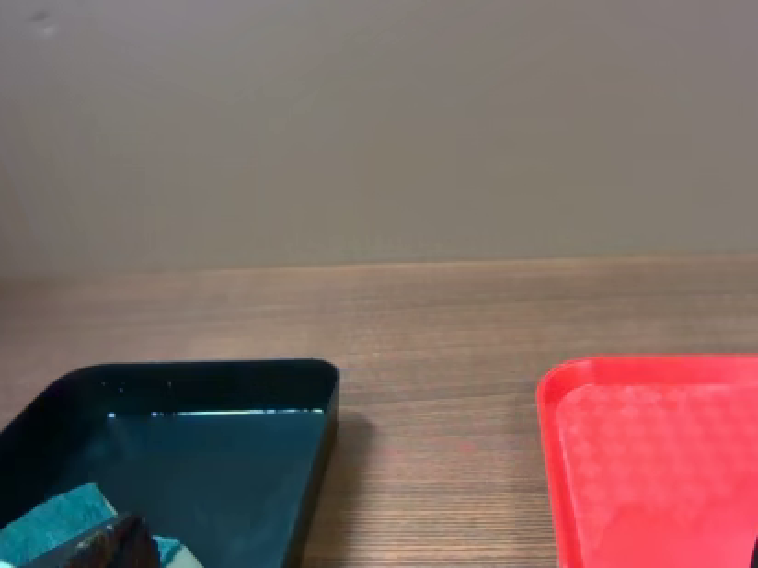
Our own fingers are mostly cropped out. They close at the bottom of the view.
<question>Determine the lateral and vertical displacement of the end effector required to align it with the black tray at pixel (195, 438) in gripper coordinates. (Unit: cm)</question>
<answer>It's 16.7 centimetres to the left and 15.5 centimetres down.</answer>
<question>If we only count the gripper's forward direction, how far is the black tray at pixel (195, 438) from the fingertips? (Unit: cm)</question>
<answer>The black tray: 24.1 centimetres.</answer>
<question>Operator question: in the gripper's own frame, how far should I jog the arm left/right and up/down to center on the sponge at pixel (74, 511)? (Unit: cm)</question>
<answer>The in-plane displacement from the gripper axis to the sponge at pixel (74, 511) amounts to 18.7 centimetres to the left and 13.4 centimetres down.</answer>
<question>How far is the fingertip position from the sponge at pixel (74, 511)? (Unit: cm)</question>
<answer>About 27.5 centimetres.</answer>
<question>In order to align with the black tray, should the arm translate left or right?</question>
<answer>That's left.</answer>
